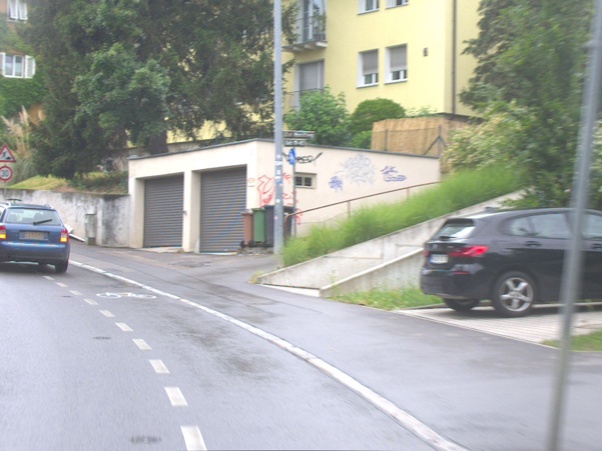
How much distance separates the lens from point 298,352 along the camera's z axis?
13.8m

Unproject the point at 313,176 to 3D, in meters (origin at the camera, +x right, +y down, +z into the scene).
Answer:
(0.33, -1.29, 34.50)

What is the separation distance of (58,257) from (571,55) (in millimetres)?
11136

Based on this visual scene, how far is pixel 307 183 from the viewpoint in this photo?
38463 millimetres

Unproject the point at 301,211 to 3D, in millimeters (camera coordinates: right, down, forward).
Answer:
(23, -344, 31676)

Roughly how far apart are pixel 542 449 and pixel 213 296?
13529mm

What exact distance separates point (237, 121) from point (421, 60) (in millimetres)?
7119

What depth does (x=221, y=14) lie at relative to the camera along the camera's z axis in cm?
4637

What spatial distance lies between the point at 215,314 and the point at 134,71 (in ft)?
76.1

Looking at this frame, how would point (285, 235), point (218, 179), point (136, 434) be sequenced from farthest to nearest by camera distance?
1. point (218, 179)
2. point (285, 235)
3. point (136, 434)

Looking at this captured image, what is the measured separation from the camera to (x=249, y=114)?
45612mm

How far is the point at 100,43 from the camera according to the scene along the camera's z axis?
46043 mm

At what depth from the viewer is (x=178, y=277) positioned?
26.6 metres

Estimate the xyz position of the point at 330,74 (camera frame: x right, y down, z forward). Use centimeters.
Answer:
(116, -597, 5137)

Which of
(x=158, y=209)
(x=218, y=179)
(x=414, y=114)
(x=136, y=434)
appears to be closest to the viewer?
(x=136, y=434)

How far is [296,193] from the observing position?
34019 millimetres

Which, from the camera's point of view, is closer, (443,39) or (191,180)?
(191,180)

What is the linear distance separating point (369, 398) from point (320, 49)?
137 feet

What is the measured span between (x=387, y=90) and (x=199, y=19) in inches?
304

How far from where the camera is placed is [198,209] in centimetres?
3626

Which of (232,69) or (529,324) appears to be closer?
(529,324)

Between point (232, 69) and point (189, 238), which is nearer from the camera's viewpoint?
point (189, 238)

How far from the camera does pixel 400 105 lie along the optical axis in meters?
42.4
